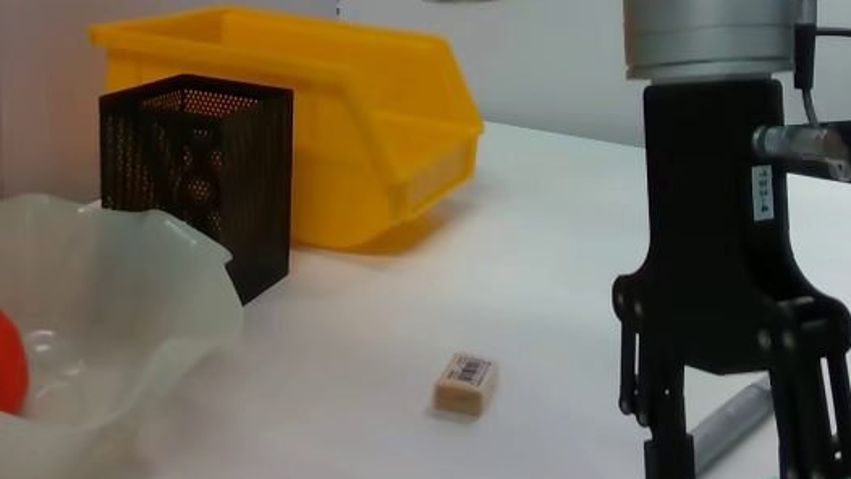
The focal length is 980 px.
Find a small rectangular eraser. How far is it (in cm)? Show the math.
Position in the image: (465, 384)
Opposite edges: (439, 379), (492, 390)
Apparent span = sqrt((492 - 439)^2 + (390 - 379)^2) = 54 px
Physical span ≈ 2.5 cm
Depth = focal length * physical span / apparent span = 980 * 2.5 / 54 = 45.4 cm
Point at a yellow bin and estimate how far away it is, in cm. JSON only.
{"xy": [379, 72], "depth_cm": 69.4}
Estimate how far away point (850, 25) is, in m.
2.504
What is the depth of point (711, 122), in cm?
29.9
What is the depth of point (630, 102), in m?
0.936
